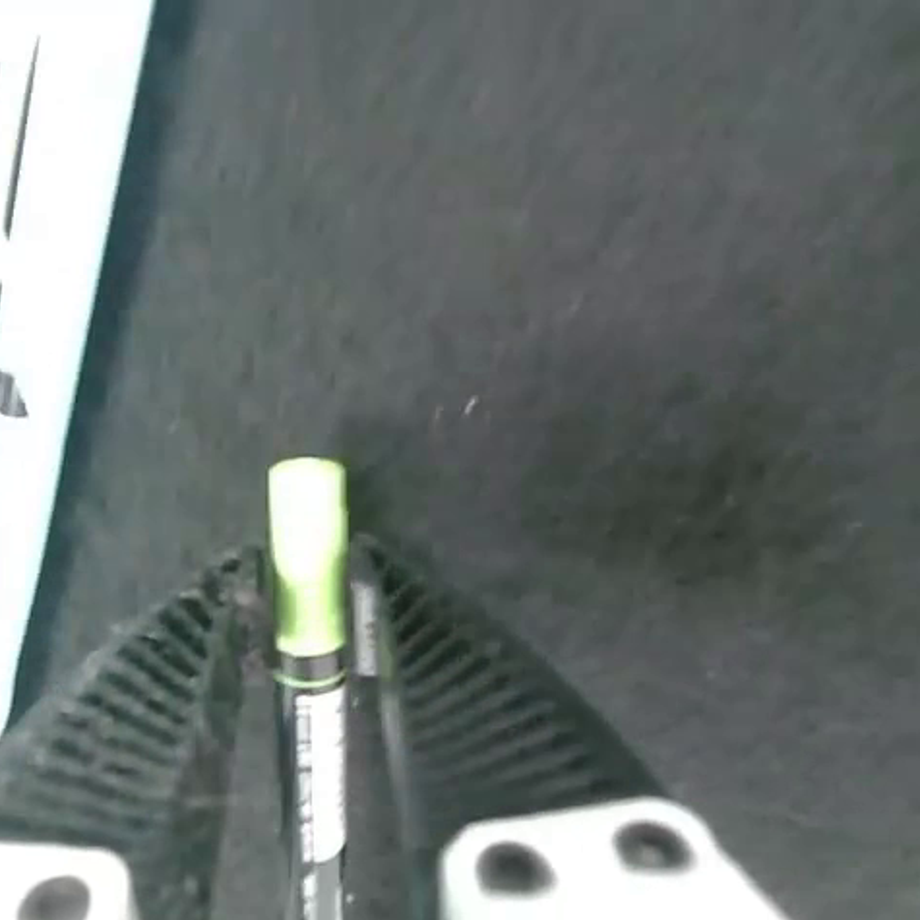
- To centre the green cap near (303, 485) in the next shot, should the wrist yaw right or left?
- left
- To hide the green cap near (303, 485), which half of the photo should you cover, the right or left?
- left
